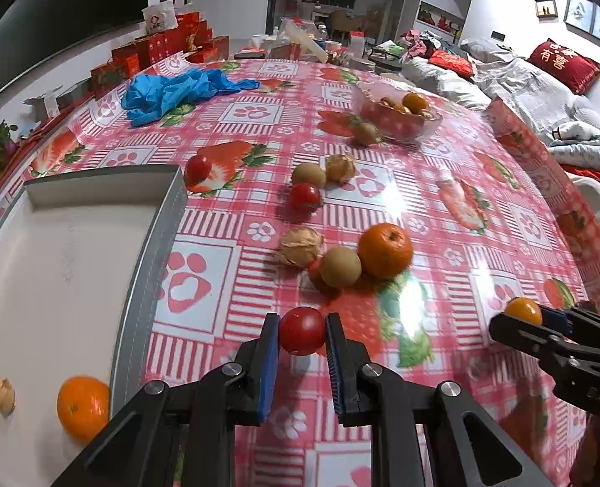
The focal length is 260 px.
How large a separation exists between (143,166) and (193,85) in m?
0.222

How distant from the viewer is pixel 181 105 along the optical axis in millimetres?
315

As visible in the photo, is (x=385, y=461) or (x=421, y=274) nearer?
(x=385, y=461)

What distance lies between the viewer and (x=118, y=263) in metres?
0.149

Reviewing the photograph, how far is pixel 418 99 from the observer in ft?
0.953

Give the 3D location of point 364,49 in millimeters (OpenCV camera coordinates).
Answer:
(206, -641, 646)

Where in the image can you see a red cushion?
(564,61)

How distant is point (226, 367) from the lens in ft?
0.256

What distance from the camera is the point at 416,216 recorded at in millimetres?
212

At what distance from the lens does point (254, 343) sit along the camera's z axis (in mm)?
96

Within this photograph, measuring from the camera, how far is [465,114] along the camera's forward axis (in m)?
0.462

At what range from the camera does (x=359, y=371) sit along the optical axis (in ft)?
0.251

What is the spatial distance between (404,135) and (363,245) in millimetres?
202

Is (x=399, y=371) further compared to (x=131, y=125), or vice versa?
(x=131, y=125)

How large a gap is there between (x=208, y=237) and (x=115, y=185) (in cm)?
10.1

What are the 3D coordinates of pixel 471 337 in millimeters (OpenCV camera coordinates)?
(123, 66, 146)

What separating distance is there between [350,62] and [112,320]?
2.518 ft

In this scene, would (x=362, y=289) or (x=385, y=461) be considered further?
(x=362, y=289)
